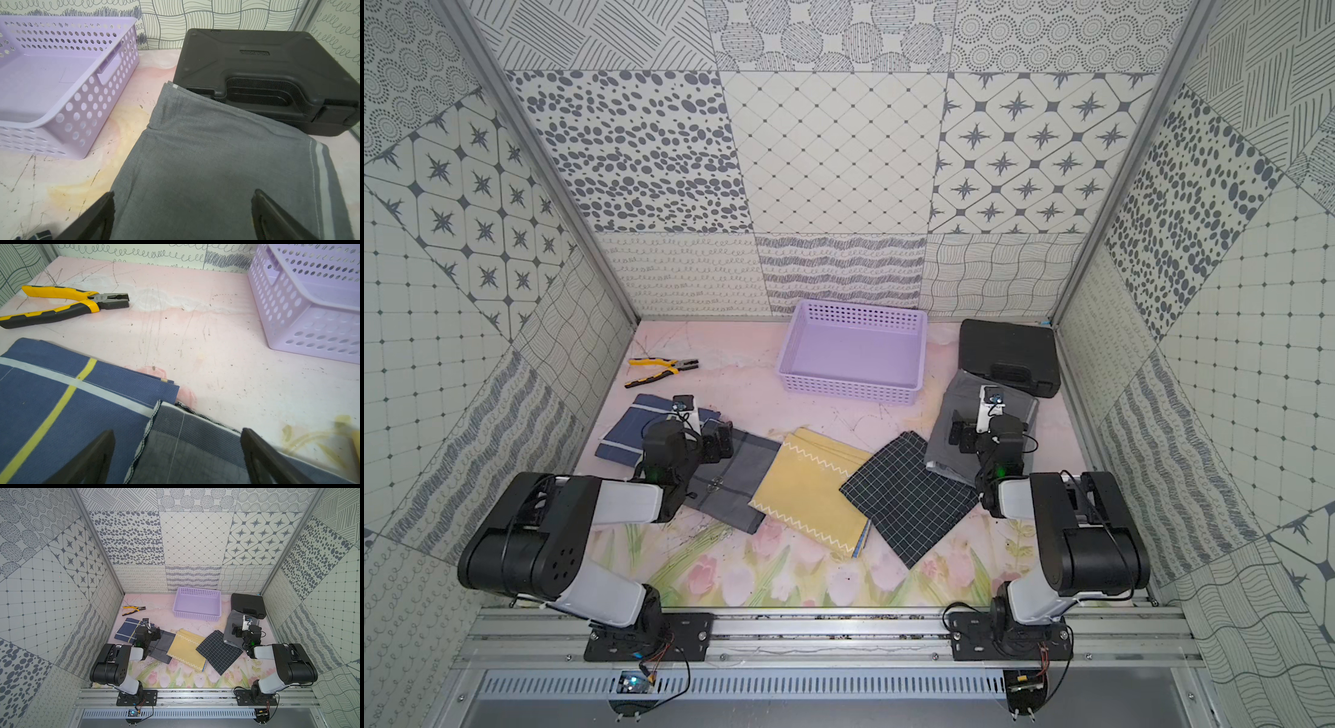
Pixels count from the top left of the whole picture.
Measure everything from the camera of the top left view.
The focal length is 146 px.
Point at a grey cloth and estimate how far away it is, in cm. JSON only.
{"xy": [200, 156], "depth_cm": 19.0}
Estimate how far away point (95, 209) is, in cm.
7.5
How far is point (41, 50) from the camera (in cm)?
35.6
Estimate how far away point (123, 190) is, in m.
0.158
